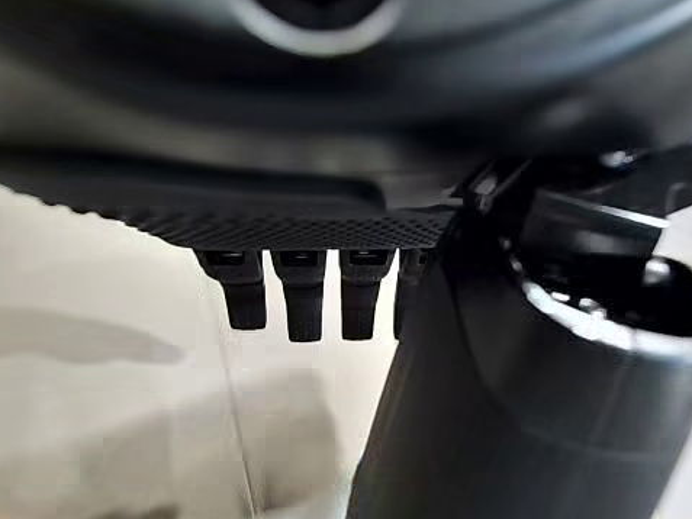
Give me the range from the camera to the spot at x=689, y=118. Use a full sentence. The range from the camera to the spot at x=689, y=118 is 2.1 inches.
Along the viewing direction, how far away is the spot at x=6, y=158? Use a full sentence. The spot at x=6, y=158 lies at roughly 2.5 inches from the camera.
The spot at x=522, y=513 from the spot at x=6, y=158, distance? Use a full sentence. The spot at x=522, y=513 and the spot at x=6, y=158 sit about 3.6 inches from each other.
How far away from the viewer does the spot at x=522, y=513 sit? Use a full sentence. The z-distance from the camera to the spot at x=522, y=513 is 2.6 inches.
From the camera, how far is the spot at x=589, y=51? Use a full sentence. In camera coordinates, the spot at x=589, y=51 has a depth of 2.0 inches.
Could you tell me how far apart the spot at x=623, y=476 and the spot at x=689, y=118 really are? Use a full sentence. The spot at x=623, y=476 and the spot at x=689, y=118 are 1.9 inches apart.
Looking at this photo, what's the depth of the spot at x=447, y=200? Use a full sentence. The spot at x=447, y=200 is at a depth of 2.7 inches.
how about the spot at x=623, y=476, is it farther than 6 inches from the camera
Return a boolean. False
